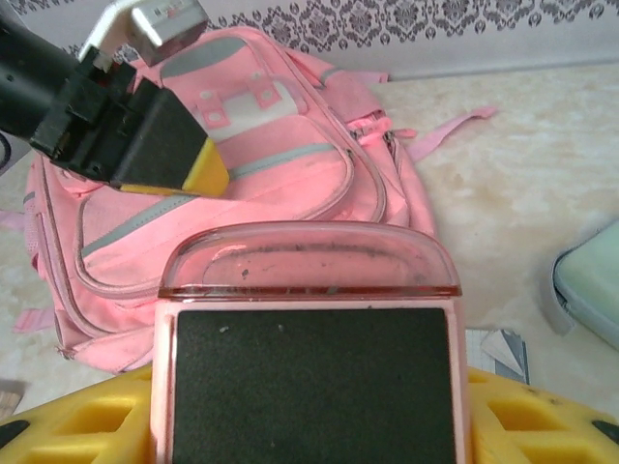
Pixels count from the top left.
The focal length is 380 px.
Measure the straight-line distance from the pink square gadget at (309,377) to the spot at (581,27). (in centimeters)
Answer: Approximately 55.8 cm.
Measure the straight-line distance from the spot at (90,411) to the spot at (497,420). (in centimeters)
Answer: Approximately 7.3 cm.
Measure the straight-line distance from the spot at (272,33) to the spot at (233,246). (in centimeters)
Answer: Approximately 57.7 cm.
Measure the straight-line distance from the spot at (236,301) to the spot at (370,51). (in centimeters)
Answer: Approximately 55.0 cm.
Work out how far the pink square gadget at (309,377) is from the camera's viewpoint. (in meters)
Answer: Its depth is about 0.061 m.
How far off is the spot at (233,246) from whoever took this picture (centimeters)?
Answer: It's 7.0 cm away.
